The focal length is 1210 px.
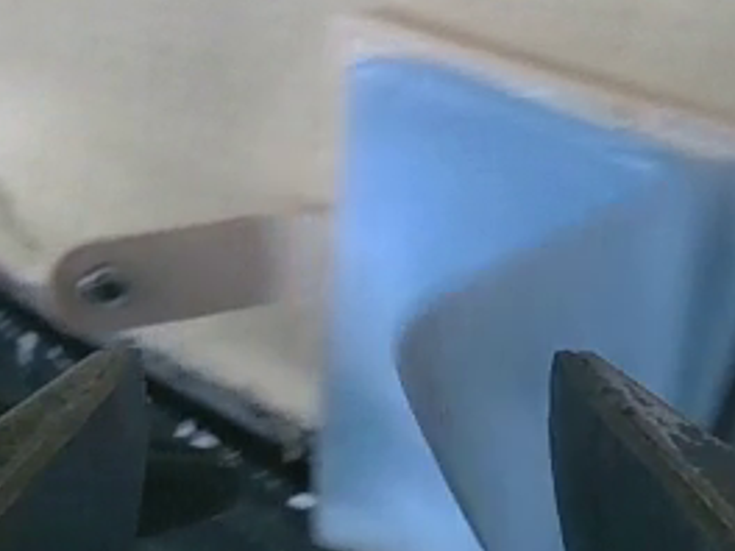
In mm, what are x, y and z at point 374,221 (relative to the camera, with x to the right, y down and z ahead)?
(1, -10, 211)

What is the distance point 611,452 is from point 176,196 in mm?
166

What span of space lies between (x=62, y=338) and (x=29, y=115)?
62mm

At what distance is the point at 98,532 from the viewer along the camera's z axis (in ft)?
0.394

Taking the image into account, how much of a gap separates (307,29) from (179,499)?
0.086m

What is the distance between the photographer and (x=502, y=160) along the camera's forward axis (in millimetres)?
190

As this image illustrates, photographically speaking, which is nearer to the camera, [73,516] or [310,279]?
[73,516]

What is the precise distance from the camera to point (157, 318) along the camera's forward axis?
0.228m

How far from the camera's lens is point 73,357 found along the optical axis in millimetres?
321

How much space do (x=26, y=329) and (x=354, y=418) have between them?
14.2 centimetres

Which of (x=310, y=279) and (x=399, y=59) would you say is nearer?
(x=399, y=59)

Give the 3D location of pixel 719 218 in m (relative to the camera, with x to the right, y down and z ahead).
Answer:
(0.047, -0.008, 0.163)

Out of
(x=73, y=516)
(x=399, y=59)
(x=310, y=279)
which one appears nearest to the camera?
(x=73, y=516)

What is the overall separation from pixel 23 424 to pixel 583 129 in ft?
0.318

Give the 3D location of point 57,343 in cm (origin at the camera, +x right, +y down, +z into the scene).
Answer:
(-8.3, 1.8, 32.5)

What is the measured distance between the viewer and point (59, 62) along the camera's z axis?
27.7 centimetres

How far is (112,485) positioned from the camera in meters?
0.126

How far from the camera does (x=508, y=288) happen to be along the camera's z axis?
0.197 meters

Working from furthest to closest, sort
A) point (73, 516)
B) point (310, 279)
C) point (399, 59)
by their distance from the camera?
1. point (310, 279)
2. point (399, 59)
3. point (73, 516)

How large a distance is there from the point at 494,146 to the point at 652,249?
3.2 centimetres

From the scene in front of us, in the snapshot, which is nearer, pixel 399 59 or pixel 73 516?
pixel 73 516

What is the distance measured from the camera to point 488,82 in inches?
7.35

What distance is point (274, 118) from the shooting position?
228 mm
